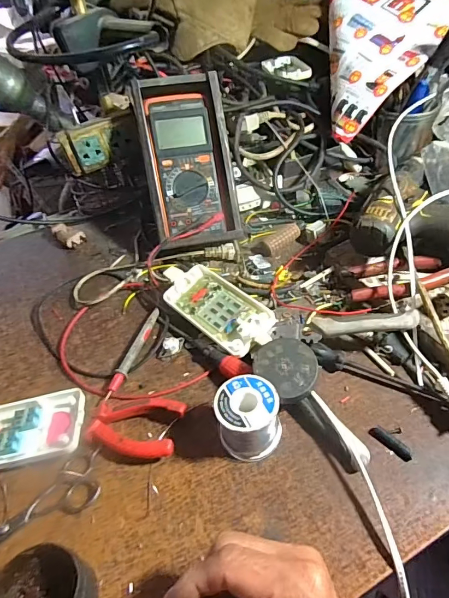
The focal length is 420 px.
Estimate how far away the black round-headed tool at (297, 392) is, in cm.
36.6
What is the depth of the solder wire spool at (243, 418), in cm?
35.3
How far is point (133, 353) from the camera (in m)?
0.43
